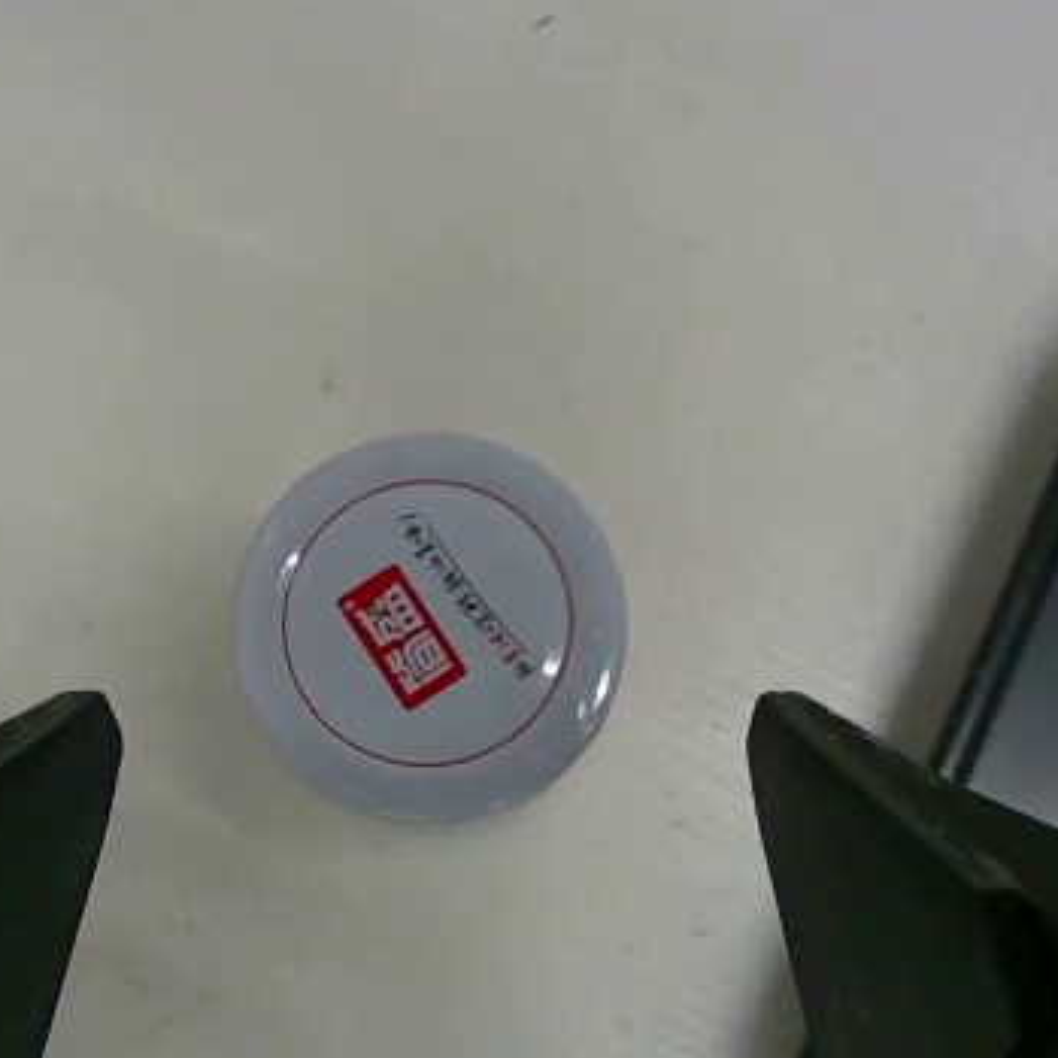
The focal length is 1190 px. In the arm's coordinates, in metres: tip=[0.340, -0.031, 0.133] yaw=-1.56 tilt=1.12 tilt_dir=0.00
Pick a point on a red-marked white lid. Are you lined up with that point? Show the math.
Red-marked white lid: at (431, 632)
Spot straight below the gripper: (431, 744)
Offset right in the image: about -0.001 m
Offset up in the image: about 0.017 m
Image right, in the arm's axes = (cos(yaw), sin(yaw)) = (cos(-1.56), sin(-1.56)) = (0.011, -1.000)
Image up, in the arm's axes = (-sin(yaw), cos(yaw)) = (1.000, 0.011)
Move = offset right * image right + offset up * image up = -0.001 * (0.011, -1.000) + 0.017 * (1.000, 0.011) = (0.017, 0.001) m
Goal = tip + move = (0.340, -0.031) + (0.017, 0.001) = (0.357, -0.030) m
Length of the move = sqrt(0.017^2 + 0.001^2) = 0.017 m
Lined up (within 0.02 m)? 0.017 < 0.02, so yes
